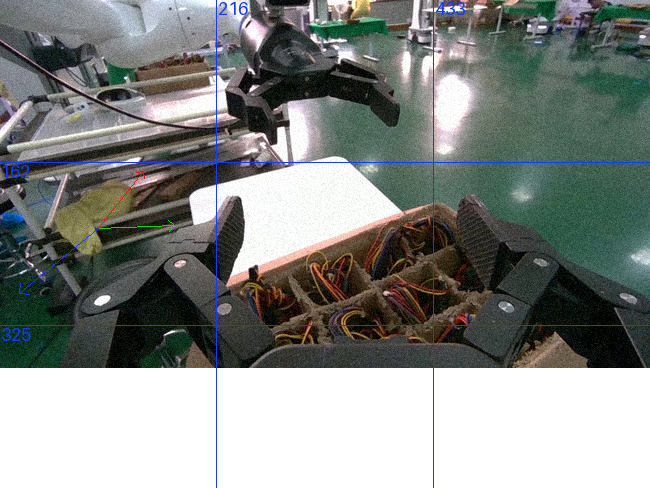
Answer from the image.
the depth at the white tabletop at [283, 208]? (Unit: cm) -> 101.7cm
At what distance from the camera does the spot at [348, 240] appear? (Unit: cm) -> 51.2cm
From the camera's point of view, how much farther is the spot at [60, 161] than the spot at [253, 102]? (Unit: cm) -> 92.5cm
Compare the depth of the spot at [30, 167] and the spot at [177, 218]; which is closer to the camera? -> the spot at [30, 167]
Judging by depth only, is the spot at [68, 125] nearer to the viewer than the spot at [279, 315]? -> no
